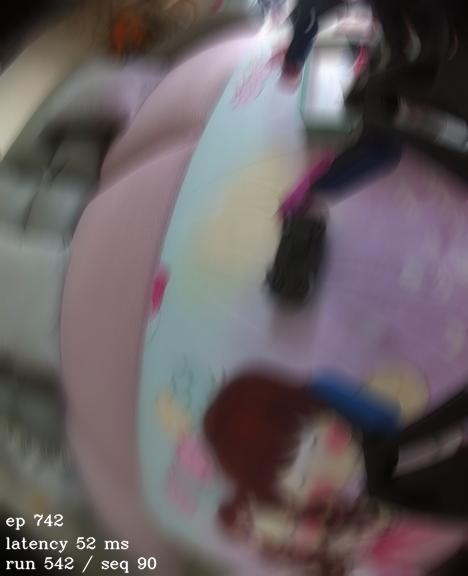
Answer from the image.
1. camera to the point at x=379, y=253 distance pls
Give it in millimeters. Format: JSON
{"estimate_mm": 146}
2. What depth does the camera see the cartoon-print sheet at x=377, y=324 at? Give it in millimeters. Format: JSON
{"estimate_mm": 139}
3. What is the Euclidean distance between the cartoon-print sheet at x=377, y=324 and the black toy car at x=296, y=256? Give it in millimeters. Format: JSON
{"estimate_mm": 77}
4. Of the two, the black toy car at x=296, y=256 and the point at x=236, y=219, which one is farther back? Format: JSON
{"estimate": "point at x=236, y=219"}
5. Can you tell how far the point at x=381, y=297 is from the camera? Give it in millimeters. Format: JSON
{"estimate_mm": 141}
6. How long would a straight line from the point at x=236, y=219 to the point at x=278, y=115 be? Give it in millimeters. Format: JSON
{"estimate_mm": 153}
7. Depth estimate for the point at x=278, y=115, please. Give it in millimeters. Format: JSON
{"estimate_mm": 207}
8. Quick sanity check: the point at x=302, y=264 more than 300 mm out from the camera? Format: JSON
{"estimate": false}
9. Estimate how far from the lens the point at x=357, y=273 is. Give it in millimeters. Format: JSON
{"estimate_mm": 151}
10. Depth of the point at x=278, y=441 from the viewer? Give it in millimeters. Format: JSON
{"estimate_mm": 150}
